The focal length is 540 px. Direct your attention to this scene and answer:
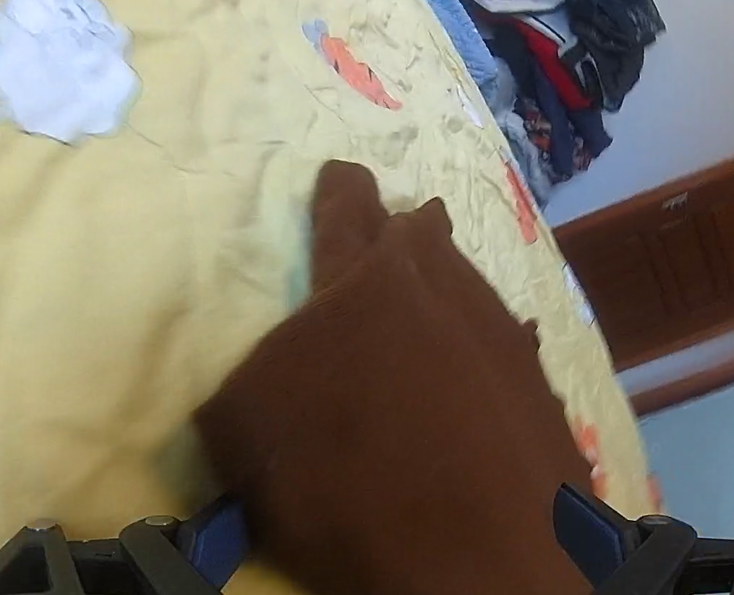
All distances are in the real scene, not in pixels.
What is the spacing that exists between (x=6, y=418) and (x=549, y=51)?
2.057 meters

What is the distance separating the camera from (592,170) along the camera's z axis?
2395mm

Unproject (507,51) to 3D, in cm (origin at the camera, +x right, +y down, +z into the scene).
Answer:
(51.0, -95.0, 185.7)

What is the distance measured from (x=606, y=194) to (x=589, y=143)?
1.298 ft

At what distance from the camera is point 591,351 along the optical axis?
714 millimetres

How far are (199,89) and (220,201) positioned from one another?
0.171 feet

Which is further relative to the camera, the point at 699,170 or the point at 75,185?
the point at 699,170

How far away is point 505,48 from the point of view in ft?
6.072

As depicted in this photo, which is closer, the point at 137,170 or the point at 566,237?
the point at 137,170

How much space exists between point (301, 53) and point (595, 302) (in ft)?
8.749

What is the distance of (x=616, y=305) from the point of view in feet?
8.588

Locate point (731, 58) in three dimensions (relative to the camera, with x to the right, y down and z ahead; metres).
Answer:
(1.646, -1.185, 1.913)

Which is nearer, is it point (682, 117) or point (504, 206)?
point (504, 206)

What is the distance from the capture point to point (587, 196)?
8.074 feet

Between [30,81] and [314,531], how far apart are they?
6.00 inches

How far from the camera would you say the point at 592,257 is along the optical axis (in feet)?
8.366

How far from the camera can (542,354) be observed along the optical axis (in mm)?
488

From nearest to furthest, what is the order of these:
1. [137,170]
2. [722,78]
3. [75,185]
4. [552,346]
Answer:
[75,185] < [137,170] < [552,346] < [722,78]

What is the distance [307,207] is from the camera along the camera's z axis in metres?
0.230

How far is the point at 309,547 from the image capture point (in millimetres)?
134

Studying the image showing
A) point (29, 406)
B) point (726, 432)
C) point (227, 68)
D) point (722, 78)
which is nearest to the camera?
point (29, 406)

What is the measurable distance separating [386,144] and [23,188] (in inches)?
9.82

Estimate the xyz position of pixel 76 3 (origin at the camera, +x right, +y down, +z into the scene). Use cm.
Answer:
(-10.2, -10.5, 14.8)
